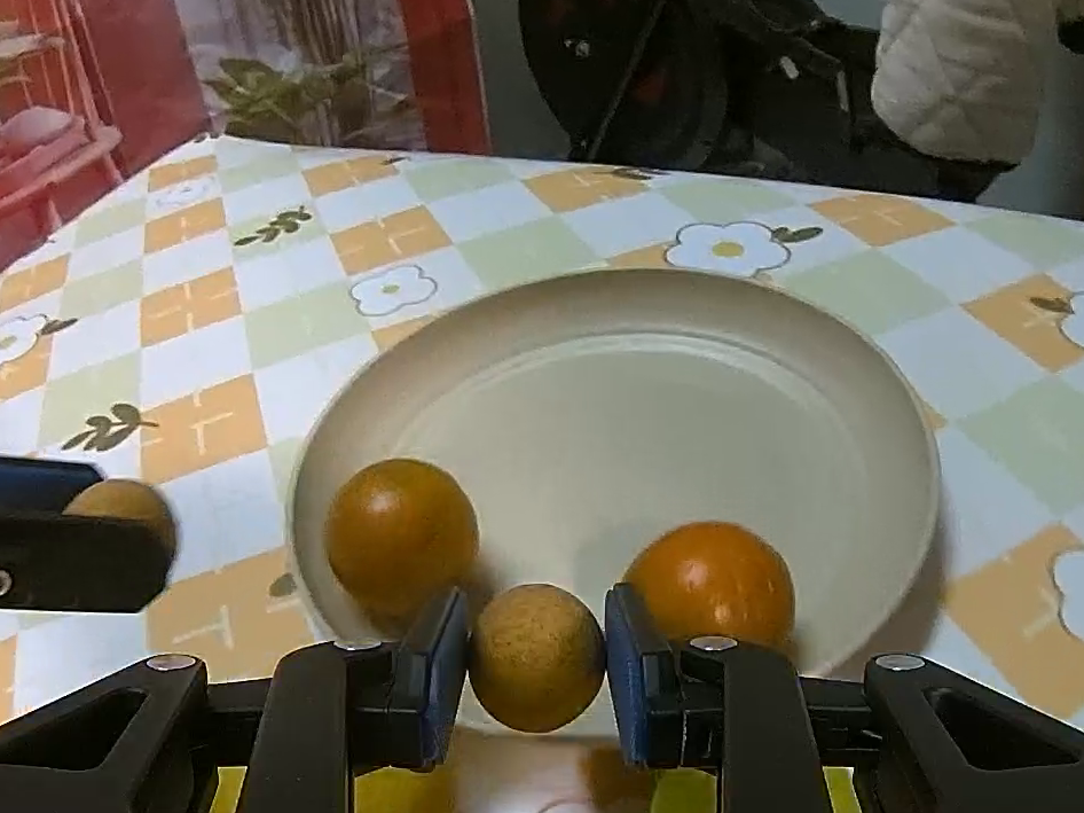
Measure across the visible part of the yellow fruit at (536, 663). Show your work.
Actual size ~ 2.5 cm
Edge pixels: (536, 584), (536, 732)
Size in the image = 732 - 584 = 148 px
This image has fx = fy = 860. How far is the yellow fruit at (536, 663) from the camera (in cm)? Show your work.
Depth = focal length * actual size / size in the image = 860 * 2.5 / 148 = 14.5 cm
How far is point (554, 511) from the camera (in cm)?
27.0
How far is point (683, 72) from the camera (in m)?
1.185
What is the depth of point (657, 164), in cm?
134.7
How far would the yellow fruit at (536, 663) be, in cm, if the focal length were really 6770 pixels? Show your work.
Depth = focal length * actual size / size in the image = 6770 * 2.5 / 148 = 114.4 cm
